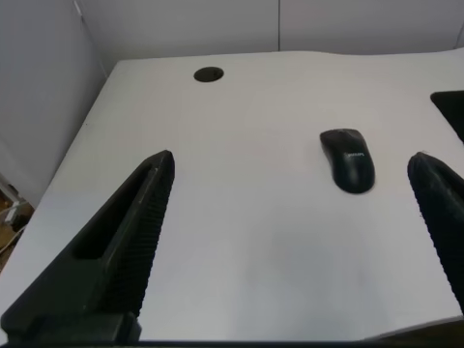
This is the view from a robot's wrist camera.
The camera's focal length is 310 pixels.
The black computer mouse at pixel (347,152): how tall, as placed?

34 millimetres.

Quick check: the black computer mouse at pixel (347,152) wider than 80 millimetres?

No.

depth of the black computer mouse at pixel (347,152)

405 millimetres.

